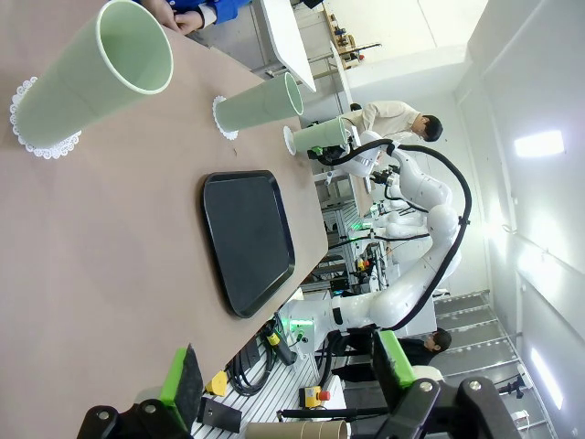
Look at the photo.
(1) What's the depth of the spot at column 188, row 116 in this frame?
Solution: 0.53 m
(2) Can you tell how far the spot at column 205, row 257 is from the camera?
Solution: 0.51 m
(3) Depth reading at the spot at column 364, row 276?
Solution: 2.50 m
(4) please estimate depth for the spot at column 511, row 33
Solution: 2.15 m
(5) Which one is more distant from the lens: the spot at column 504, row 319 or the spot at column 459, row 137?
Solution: The spot at column 459, row 137
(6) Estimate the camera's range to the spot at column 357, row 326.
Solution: 1.04 m
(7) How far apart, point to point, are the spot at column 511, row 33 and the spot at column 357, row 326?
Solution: 2.98 m
